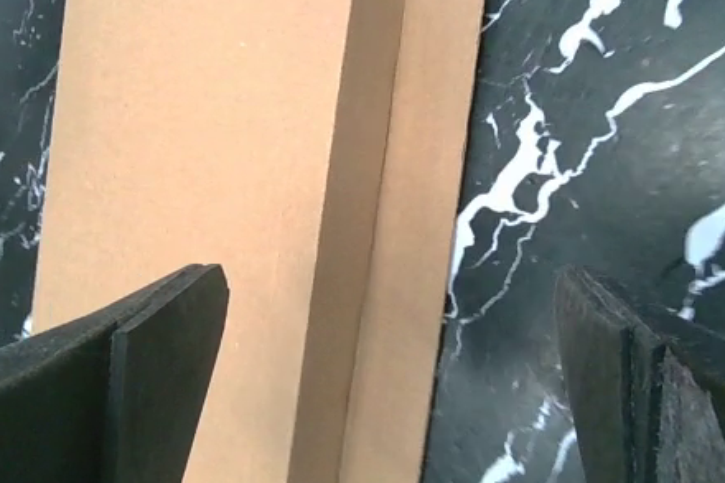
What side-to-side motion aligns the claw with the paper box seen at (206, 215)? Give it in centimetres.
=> Just about 6.2 cm to the left.
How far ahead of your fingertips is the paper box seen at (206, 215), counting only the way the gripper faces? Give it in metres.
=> Something like 0.054 m.
